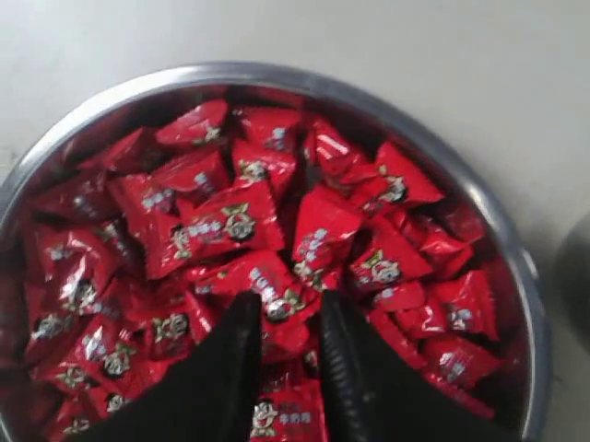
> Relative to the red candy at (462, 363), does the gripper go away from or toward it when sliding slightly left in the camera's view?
away from
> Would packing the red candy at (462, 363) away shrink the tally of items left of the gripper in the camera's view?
no
